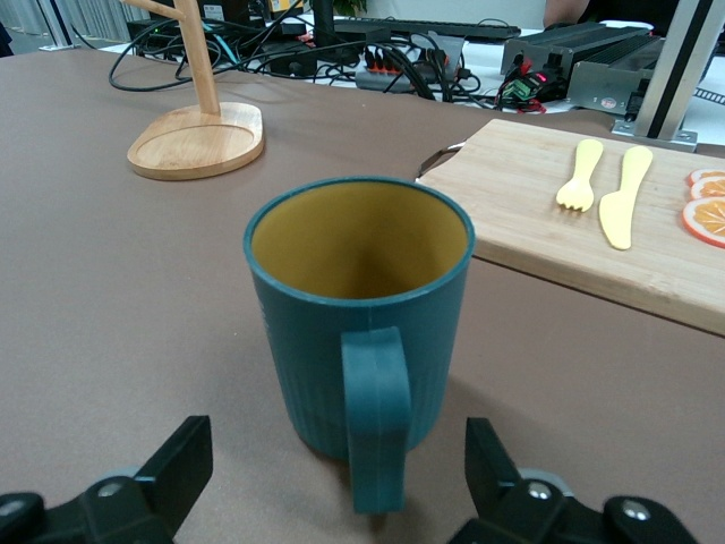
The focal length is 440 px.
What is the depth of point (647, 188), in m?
0.351
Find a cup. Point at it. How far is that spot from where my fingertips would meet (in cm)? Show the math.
Where the fingertips would meet: pixel (338, 443), depth ≈ 16.4 cm
Cup: pixel (357, 306), depth ≈ 12.7 cm
Forward = object depth − fingertip depth = 12.7 − 16.4 = -3.7 cm
Right of the fingertips ≈ 0.8 cm
Down from the fingertips ≈ -5.4 cm
Straight-line distance = √(forward² + right² + down²) = √((-3.7)² + 0.8² + (-5.4)²) = 6.6 cm
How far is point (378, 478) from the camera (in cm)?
14.0
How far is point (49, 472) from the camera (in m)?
0.188
